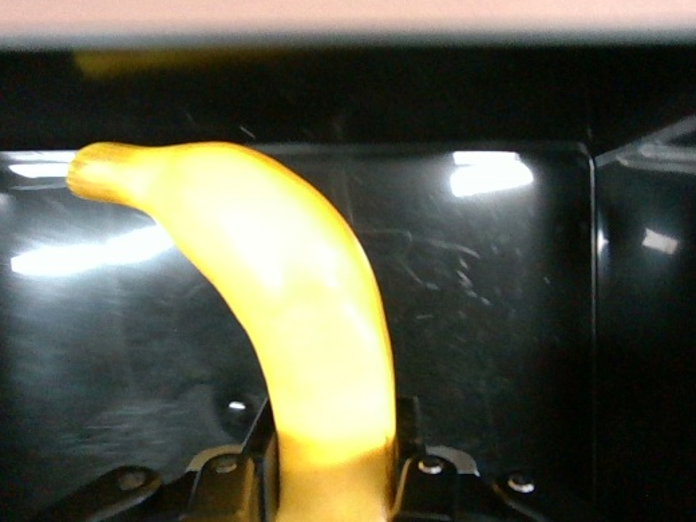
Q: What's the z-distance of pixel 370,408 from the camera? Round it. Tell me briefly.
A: 13 cm from the camera.
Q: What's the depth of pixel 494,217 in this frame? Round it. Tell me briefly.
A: 21 cm from the camera.
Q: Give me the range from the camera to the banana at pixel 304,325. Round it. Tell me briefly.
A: 13 cm.
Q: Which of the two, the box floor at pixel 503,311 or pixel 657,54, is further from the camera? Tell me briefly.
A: The box floor at pixel 503,311 is more distant.
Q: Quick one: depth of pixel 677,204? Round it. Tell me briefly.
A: 16 cm, roughly.
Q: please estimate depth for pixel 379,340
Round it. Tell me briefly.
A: That's 13 cm.
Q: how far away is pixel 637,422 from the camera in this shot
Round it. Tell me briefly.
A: Roughly 19 cm from the viewpoint.
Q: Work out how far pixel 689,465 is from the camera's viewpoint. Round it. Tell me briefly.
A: Around 16 cm.
